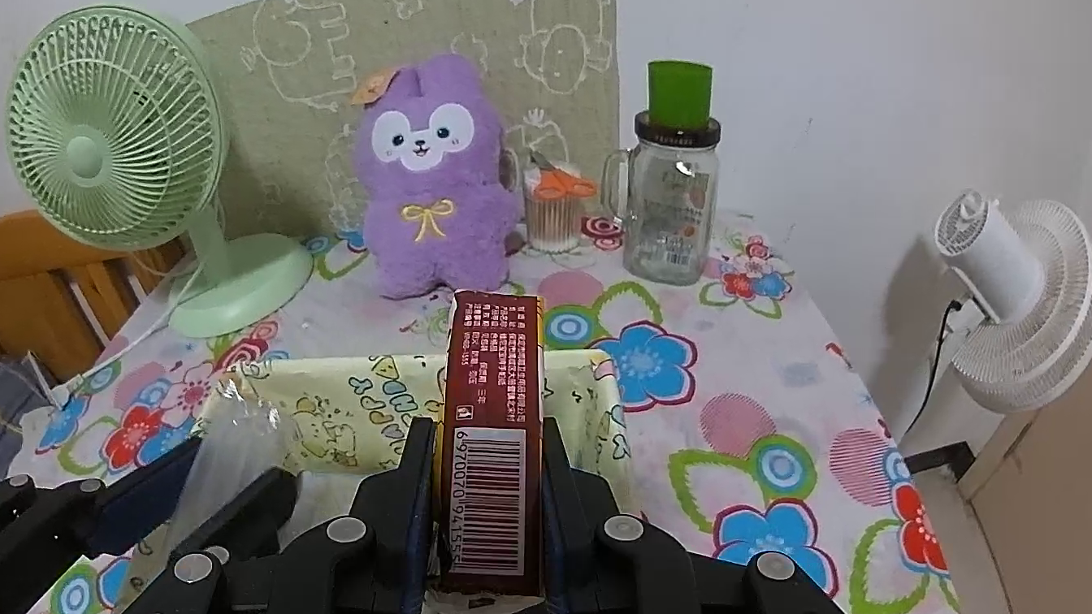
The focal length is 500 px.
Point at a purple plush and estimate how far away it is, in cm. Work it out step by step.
Location: (442, 214)
Edges: (367, 192), (499, 166)
Apparent span = sqrt((499 - 367)**2 + (192 - 166)**2) = 135 px
Actual span ~ 11.7 cm
Depth = focal length * actual span / apparent span = 500 * 11.7 / 135 = 43.3 cm
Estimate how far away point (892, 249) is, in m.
0.515
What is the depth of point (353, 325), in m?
0.423
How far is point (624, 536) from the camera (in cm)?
7.4
